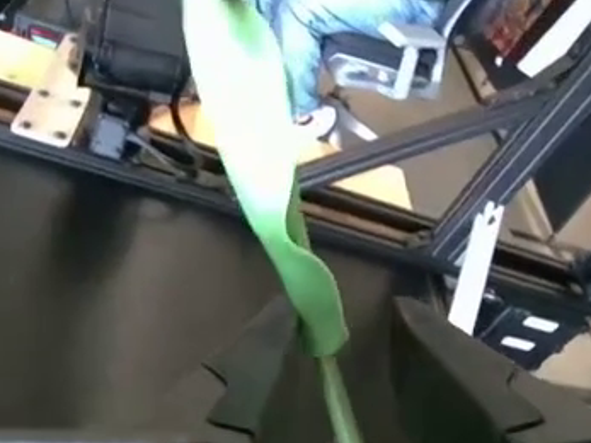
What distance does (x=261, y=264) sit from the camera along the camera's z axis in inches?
20.48

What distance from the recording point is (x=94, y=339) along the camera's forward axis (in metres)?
0.399

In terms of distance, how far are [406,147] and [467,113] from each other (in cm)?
6.1

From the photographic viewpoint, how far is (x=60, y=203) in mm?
477

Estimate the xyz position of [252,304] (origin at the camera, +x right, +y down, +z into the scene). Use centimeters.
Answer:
(-3.7, 7.2, 48.2)

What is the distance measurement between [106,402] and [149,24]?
0.290m

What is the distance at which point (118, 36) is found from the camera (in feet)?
1.436

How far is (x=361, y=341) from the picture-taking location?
0.501 m

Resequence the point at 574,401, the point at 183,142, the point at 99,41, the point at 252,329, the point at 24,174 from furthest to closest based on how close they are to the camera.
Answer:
the point at 183,142
the point at 24,174
the point at 99,41
the point at 252,329
the point at 574,401

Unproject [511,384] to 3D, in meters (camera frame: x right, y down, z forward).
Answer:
(0.027, 0.021, 0.069)

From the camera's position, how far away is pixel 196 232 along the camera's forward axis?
0.516m

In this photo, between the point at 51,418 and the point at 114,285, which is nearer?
the point at 51,418

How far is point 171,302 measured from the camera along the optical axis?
0.449 metres

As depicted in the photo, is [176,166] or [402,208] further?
[402,208]

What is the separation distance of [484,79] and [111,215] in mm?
3580

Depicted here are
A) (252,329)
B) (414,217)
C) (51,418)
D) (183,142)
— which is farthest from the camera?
(414,217)

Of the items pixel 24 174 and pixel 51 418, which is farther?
pixel 24 174

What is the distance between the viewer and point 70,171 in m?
0.507

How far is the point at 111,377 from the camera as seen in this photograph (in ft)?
1.261

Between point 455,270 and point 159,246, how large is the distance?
0.324 m

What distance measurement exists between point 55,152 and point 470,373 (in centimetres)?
49.8

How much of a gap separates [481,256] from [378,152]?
0.154 meters

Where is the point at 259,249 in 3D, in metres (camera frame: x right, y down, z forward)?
(-0.034, 0.027, 0.534)
